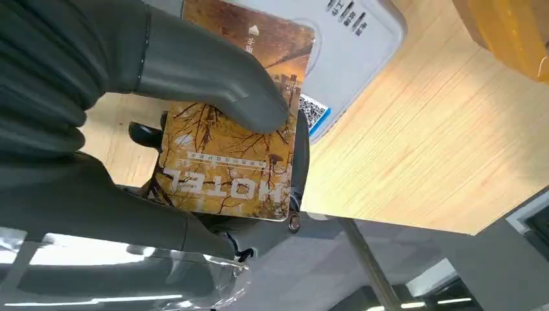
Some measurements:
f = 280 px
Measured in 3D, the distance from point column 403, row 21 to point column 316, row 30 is 3.9 cm.
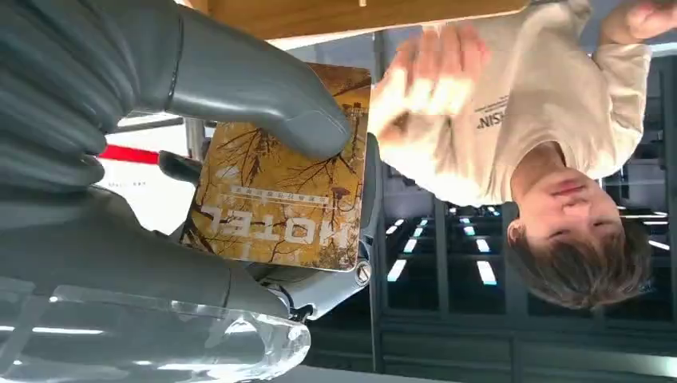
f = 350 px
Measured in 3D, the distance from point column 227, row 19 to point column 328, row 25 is 6.5 cm.
